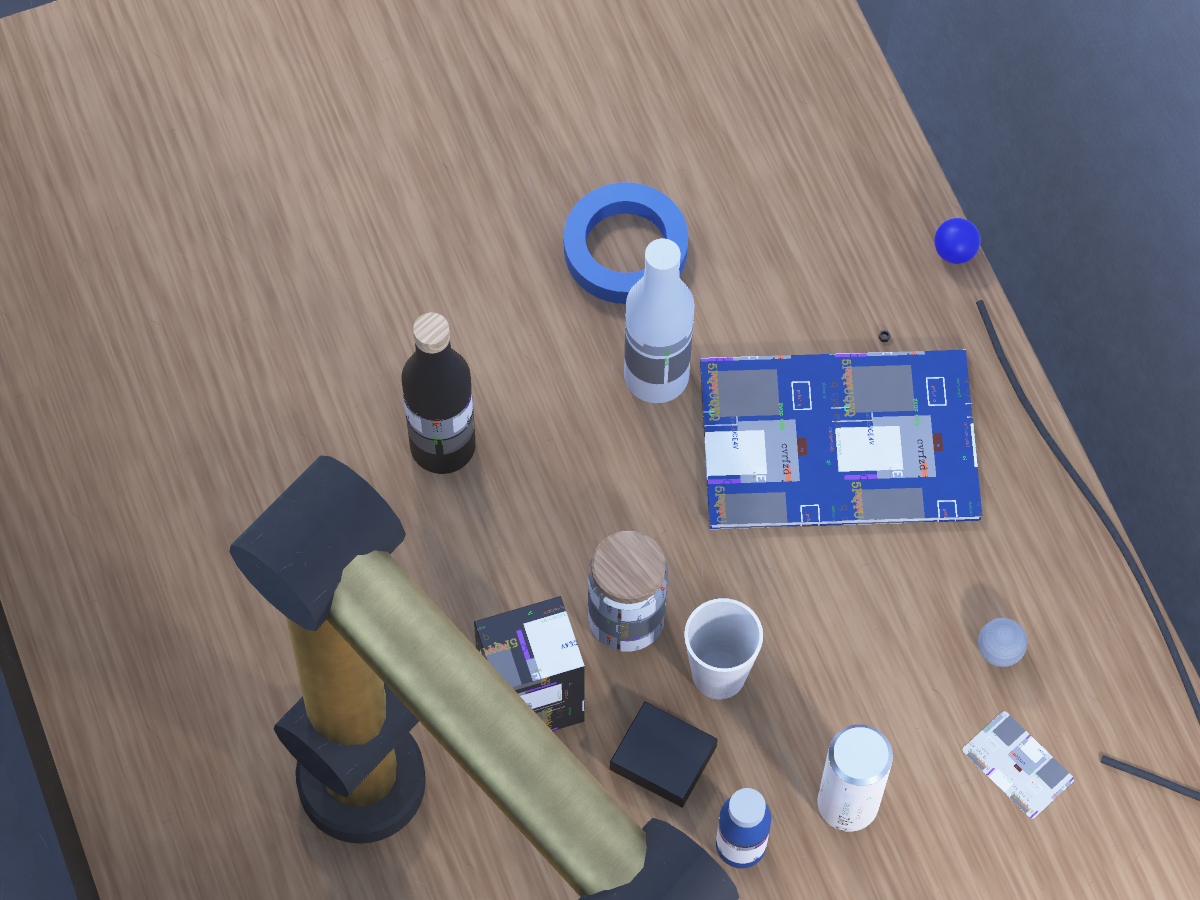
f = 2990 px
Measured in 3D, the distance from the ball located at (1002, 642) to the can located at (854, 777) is 0.23 m.
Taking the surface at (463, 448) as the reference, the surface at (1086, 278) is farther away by 0.57 m.
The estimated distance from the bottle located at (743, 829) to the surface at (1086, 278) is 1.01 m.
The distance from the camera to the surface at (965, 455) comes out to 2.70 m.
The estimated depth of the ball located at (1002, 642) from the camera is 2.60 m.
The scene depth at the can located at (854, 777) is 2.45 m.
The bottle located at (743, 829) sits 2.47 m from the camera.
